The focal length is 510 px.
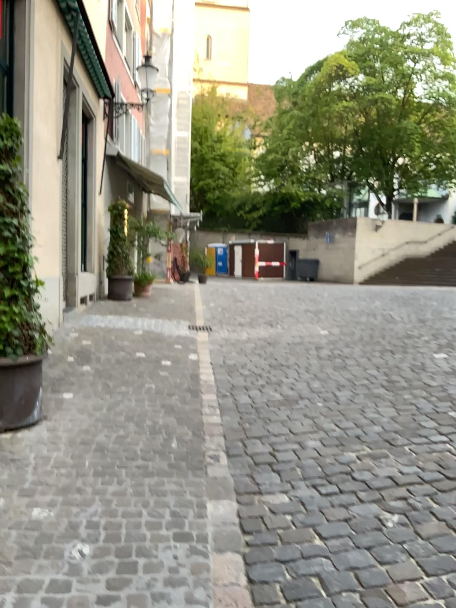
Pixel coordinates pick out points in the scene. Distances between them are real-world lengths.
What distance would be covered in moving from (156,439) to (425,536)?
182 centimetres

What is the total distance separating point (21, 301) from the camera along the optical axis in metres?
3.64

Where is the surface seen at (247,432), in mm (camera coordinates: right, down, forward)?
(134, 964, 3787)

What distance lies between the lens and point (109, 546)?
2309 mm

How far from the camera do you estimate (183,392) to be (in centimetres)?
462

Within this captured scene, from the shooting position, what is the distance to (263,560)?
7.48 feet

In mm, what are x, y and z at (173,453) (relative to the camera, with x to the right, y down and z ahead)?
(-362, 987, 3330)

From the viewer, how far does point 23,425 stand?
3.61 metres

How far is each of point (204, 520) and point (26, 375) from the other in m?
1.76

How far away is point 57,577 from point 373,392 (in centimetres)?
334

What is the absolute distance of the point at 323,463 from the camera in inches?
128

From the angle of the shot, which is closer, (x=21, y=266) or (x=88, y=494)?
(x=88, y=494)

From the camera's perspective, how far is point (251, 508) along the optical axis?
2.71 metres

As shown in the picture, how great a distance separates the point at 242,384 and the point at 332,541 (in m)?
2.60

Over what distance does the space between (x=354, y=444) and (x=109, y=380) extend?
237 centimetres

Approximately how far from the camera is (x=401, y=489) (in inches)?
114

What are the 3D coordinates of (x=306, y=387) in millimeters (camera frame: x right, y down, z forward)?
(743, 815, 4906)

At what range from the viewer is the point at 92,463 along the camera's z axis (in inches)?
122

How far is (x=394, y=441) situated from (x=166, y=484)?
165 cm
